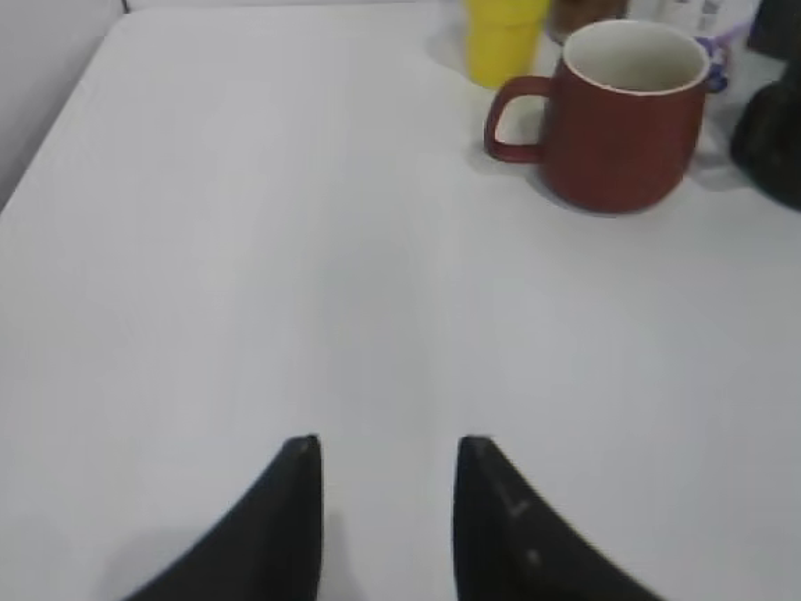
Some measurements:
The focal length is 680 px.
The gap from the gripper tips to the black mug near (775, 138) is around 36.9 centimeters.
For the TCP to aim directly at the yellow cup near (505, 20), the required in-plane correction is 8.4 centimeters to the right and 8.7 centimeters up.
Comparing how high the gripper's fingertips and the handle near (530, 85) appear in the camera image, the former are lower.
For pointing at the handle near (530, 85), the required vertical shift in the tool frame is up.
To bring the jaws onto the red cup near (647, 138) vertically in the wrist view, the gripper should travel 2.6 centimeters up.
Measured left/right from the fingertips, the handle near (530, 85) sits 8.6 centimeters to the right.
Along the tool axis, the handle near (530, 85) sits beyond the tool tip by 31.1 centimeters.
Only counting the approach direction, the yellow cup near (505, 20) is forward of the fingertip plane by 39.7 centimeters.
